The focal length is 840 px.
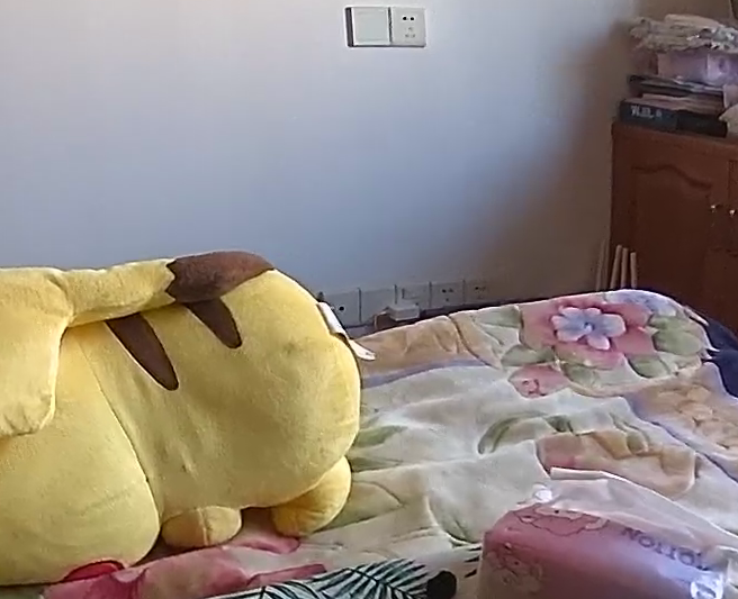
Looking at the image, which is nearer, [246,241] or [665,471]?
[665,471]

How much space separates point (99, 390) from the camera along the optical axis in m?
0.574

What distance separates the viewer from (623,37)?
188.9 centimetres

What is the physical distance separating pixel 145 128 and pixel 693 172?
112.7cm

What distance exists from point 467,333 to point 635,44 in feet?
3.875

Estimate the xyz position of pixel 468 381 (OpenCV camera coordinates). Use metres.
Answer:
(0.110, 0.088, 0.922)

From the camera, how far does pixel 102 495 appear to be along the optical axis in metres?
0.554

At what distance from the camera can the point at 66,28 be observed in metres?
1.438

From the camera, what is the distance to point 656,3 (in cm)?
190.2

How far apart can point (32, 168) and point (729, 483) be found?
1.283 meters

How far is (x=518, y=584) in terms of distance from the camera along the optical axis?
0.502m

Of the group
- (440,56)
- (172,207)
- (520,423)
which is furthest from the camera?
(440,56)

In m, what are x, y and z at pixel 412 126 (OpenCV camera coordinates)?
(0.098, -0.367, 1.747)

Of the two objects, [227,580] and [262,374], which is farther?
[262,374]

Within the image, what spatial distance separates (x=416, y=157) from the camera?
69.64 inches

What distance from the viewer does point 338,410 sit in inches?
25.45

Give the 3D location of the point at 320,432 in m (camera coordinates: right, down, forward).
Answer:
(-0.037, 0.101, 0.635)

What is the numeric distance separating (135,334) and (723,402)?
662mm

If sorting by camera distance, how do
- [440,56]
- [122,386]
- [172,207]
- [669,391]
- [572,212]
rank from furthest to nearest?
1. [572,212]
2. [440,56]
3. [172,207]
4. [669,391]
5. [122,386]

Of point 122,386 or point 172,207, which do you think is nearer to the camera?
point 122,386

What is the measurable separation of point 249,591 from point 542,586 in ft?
0.670

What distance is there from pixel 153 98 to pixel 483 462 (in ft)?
3.517

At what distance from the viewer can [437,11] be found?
1.709m
